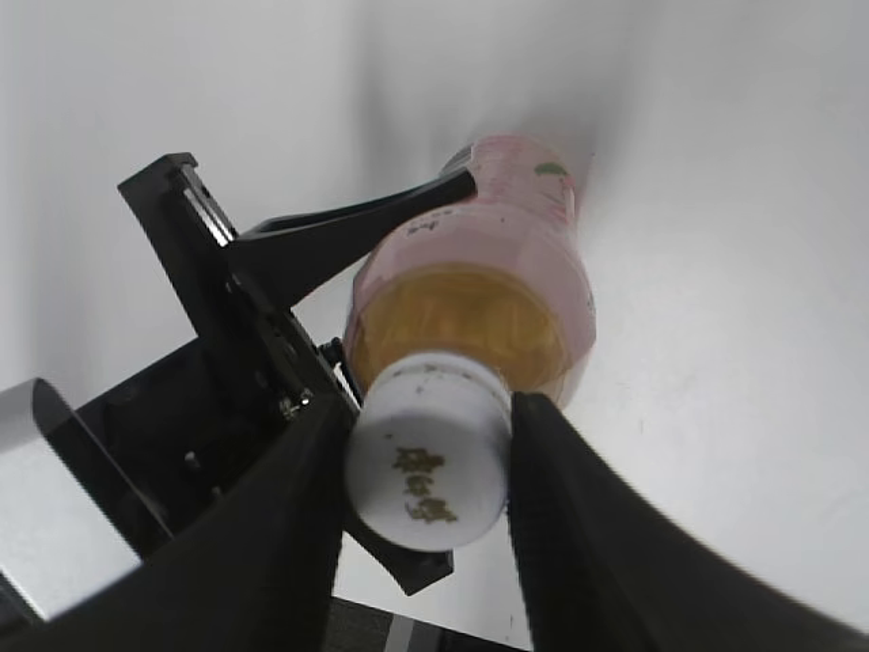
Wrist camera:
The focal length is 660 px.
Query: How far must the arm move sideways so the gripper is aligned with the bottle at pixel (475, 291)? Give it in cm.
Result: Right 1.0 cm
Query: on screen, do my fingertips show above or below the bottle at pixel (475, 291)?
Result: Below
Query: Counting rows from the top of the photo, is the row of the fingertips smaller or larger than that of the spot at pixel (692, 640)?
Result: Smaller
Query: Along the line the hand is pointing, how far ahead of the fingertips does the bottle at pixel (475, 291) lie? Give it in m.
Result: 0.030 m
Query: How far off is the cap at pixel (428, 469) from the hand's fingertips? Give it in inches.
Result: 0.4 in
